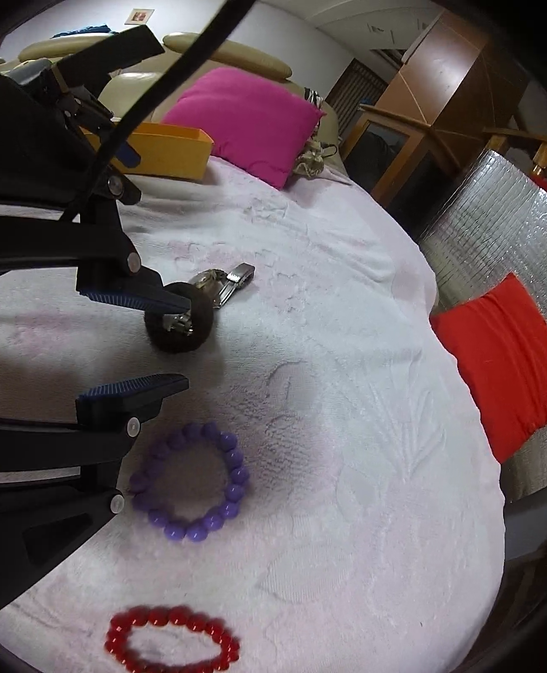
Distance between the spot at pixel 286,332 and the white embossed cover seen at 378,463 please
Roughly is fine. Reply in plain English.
My estimate is 12 centimetres.
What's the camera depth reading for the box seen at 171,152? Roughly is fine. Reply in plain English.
That's 27 centimetres.
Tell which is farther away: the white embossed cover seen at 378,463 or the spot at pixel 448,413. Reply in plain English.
The spot at pixel 448,413 sits farther back.
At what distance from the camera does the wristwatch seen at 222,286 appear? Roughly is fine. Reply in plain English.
I'd estimate 19 centimetres.
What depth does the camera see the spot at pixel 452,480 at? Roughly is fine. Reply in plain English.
The depth is 18 centimetres.
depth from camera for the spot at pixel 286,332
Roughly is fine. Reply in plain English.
19 centimetres or so.
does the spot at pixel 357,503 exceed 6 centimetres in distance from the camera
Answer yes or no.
yes
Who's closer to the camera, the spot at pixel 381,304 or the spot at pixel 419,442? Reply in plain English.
The spot at pixel 419,442 sits closer.
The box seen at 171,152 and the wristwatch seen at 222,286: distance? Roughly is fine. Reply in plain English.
About 24 centimetres apart.
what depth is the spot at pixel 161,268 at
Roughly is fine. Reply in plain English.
The depth is 19 centimetres.
